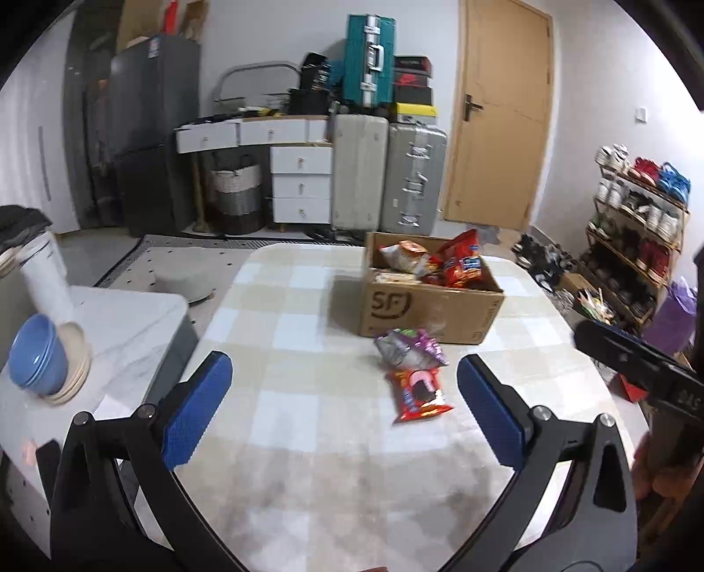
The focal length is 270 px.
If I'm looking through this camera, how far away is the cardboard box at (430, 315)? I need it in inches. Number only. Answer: 17.0
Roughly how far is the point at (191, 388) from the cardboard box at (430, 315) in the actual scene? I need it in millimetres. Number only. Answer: 407
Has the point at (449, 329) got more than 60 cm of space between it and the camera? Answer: No
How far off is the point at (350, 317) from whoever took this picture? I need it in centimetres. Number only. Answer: 52.5
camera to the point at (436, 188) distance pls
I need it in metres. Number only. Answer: 1.693
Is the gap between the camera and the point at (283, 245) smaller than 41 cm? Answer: No
